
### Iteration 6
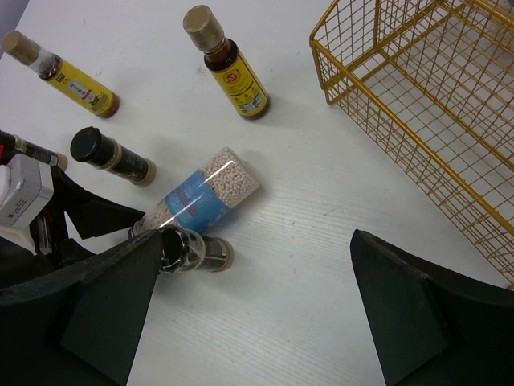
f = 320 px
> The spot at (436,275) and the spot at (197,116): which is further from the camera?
The spot at (197,116)
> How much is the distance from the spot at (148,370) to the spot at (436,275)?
About 36.5 cm
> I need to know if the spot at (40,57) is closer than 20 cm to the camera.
No
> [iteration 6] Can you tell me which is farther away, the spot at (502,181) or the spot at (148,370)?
The spot at (148,370)
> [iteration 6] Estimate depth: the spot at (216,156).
About 34.3 cm

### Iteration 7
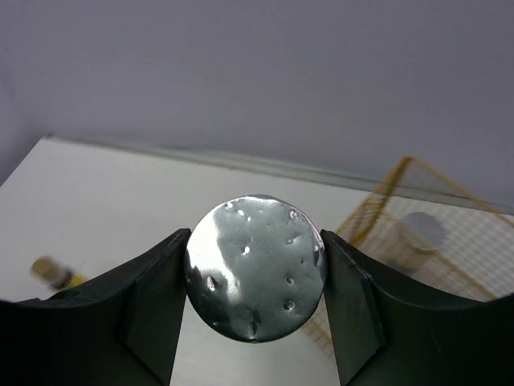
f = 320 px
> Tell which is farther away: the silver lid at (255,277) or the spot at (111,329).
The silver lid at (255,277)
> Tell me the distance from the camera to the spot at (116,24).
About 53.5 cm
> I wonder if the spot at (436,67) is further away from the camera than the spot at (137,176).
No
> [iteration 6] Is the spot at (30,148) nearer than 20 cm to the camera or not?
No

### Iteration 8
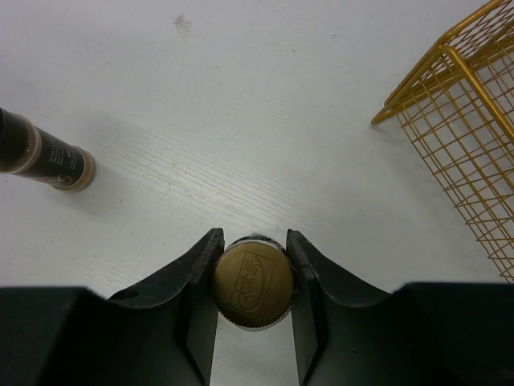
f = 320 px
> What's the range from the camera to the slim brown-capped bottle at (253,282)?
About 10.4 cm

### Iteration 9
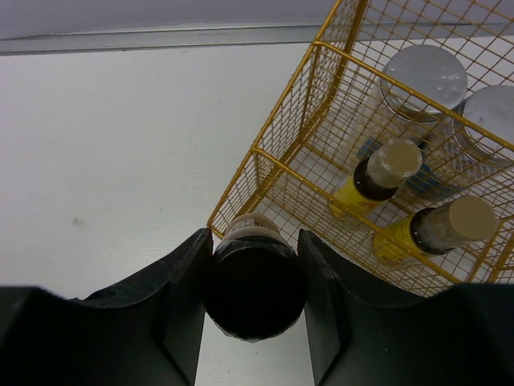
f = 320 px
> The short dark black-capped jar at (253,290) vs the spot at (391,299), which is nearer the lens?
The spot at (391,299)
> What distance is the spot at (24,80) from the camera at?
About 46.2 cm
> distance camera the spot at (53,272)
About 38.2 cm
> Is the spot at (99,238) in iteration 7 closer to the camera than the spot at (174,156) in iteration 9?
No
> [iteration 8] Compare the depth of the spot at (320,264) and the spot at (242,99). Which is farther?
The spot at (242,99)
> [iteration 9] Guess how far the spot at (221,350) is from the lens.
About 35.0 cm
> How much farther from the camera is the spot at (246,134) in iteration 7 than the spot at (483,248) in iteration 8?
43.7 cm
